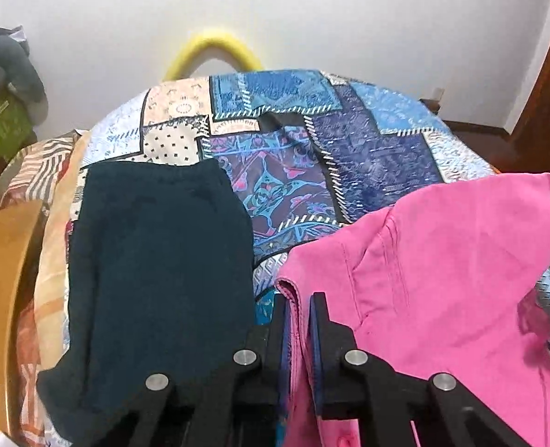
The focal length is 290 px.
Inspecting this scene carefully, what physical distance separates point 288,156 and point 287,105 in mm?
118

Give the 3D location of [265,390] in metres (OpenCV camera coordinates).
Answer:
(-0.003, 0.044, 0.066)

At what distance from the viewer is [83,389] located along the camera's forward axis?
0.193 meters

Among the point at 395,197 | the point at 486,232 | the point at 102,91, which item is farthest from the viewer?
the point at 102,91

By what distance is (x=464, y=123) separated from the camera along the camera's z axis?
63.10 inches

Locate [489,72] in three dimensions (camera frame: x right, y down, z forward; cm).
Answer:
(138.1, -102.2, 127.3)

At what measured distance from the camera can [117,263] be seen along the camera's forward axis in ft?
0.853

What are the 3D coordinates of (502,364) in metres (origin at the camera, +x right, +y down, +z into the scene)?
(0.129, 0.081, 0.109)

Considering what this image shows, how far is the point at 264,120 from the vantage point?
1.623 feet

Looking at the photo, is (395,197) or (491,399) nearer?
(491,399)

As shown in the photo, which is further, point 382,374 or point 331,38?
point 331,38

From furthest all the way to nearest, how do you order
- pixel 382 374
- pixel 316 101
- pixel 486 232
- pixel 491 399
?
pixel 316 101, pixel 486 232, pixel 491 399, pixel 382 374

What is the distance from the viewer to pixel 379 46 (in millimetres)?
1154

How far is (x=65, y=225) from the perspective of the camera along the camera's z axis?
36.5 cm

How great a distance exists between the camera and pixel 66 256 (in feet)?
1.096

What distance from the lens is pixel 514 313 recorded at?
0.420 ft

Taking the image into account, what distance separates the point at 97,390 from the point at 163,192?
8.72 inches

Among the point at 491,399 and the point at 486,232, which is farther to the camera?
the point at 486,232

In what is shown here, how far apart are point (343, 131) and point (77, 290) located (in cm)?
47.1

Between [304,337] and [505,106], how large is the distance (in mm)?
2404

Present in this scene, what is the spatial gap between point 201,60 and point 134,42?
330 millimetres

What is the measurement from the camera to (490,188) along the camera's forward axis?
0.550ft

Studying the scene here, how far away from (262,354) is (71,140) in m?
0.812
